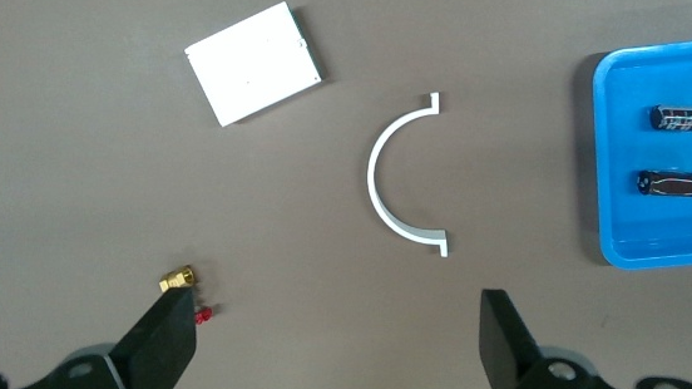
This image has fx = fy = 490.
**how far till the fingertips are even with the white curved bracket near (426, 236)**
Approximately 42.3 cm.

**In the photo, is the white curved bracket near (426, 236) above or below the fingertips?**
Above.

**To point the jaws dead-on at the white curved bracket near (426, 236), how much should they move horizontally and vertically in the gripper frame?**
Right: 8.2 cm / down: 10.3 cm.

